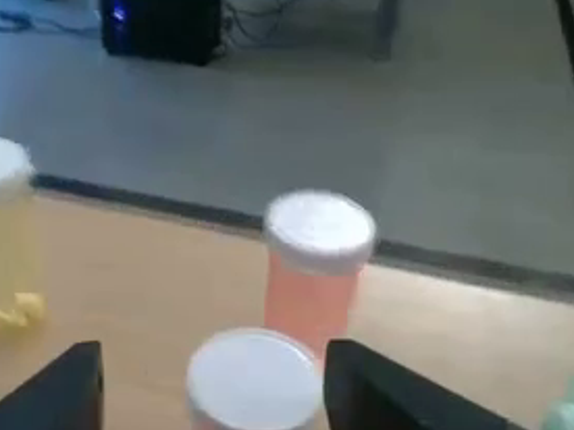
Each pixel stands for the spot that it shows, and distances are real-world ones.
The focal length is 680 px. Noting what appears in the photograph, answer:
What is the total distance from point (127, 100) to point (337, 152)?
2.598ft

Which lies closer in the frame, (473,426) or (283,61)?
(473,426)

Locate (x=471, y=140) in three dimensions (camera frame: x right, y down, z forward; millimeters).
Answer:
(585, -241, 2377)

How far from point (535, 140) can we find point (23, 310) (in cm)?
238.5

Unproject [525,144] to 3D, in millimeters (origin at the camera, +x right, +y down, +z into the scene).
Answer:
(752, -224, 2378)

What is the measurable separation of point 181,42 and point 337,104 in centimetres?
69.2

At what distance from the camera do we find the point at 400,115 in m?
2.48

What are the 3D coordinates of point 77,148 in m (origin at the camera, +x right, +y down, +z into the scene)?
(-0.686, -0.220, 2.147)

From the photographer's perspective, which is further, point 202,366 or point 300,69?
point 300,69

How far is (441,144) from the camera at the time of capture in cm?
233.7

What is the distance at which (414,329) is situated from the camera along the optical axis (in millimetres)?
235

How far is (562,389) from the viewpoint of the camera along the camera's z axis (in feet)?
0.72

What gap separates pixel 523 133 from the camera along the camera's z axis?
2.43 meters

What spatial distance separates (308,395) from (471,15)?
3.41 metres

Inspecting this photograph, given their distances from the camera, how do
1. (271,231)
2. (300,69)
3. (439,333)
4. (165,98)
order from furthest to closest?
(300,69)
(165,98)
(439,333)
(271,231)

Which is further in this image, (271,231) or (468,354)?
(468,354)

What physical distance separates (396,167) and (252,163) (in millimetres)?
442

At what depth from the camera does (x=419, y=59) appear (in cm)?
287.4

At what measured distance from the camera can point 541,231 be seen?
197.7 cm

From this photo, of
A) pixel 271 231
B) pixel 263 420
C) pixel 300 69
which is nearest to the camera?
pixel 263 420

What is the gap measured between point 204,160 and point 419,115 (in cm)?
80.8

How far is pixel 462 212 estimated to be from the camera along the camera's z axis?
2023mm

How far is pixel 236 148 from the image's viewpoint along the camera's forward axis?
87.19 inches
